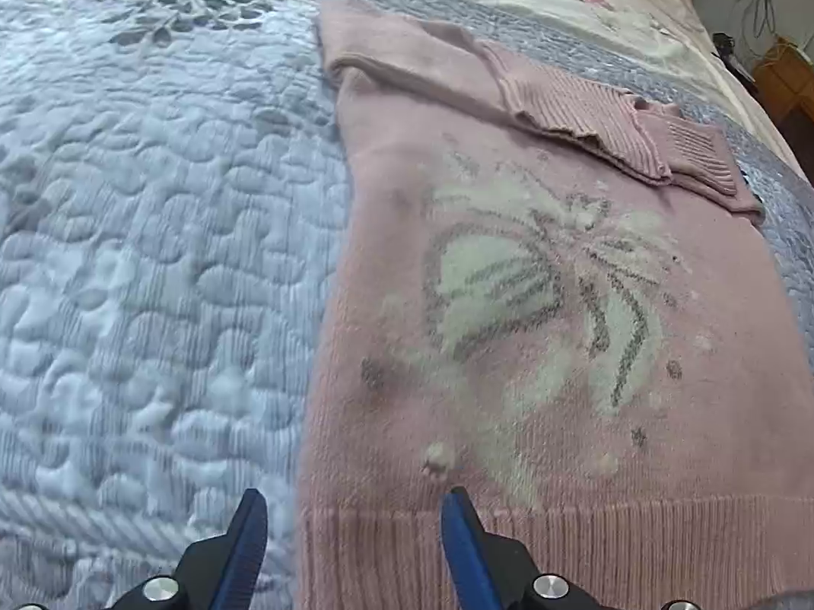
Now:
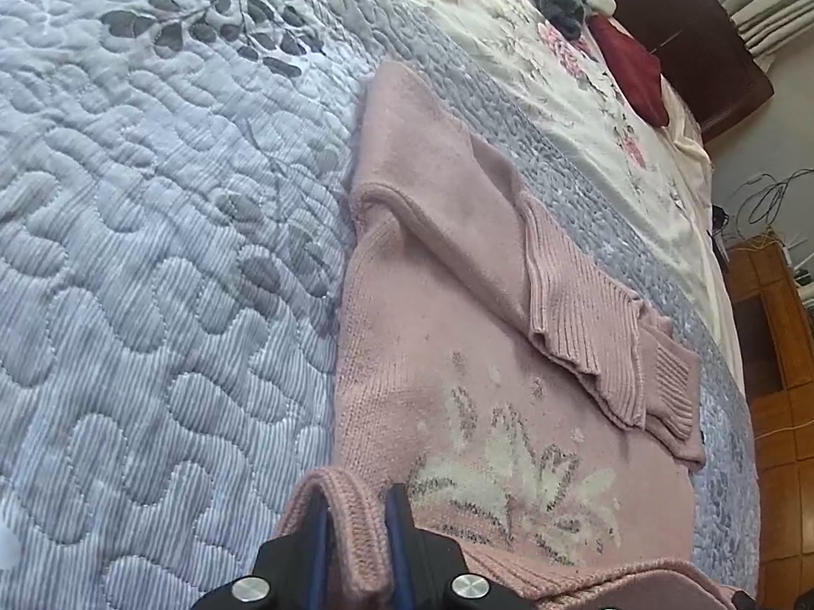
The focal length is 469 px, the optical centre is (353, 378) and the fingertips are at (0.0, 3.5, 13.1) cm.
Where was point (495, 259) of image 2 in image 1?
[464, 82]
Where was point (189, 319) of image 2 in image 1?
[229, 142]
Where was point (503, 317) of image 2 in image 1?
[489, 117]
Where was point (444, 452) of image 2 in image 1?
[454, 183]
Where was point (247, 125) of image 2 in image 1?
[236, 60]
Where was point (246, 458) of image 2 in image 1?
[292, 203]
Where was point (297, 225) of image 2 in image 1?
[291, 93]
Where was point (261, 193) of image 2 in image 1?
[259, 85]
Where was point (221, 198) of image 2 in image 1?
[231, 92]
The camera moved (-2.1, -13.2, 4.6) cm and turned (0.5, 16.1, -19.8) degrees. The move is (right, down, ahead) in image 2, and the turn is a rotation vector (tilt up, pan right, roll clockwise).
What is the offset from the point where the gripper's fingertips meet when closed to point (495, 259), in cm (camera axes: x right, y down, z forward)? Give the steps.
Match in image 1: (464, 82)
Lens distortion: too large to triangulate
Depth by eye ≈ 30.3 cm
Right of the camera ≈ 9.7 cm
Down from the camera ≈ -8.2 cm
Offset = (right, down, depth) - fingertips = (9.7, -8.2, 30.3) - (0.0, 3.5, 13.1) = (9.7, -11.7, 17.2) cm
Would closing now pinch that exact spot? no
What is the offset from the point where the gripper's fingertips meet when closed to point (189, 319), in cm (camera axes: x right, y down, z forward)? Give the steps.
Match in image 1: (229, 142)
Lens distortion: too large to triangulate
Depth by eye ≈ 16.3 cm
Right of the camera ≈ -6.0 cm
Down from the camera ≈ -2.2 cm
Offset = (right, down, depth) - fingertips = (-6.0, -2.2, 16.3) - (0.0, 3.5, 13.1) = (-6.0, -5.7, 3.2) cm
Would closing now pinch that exact spot? no
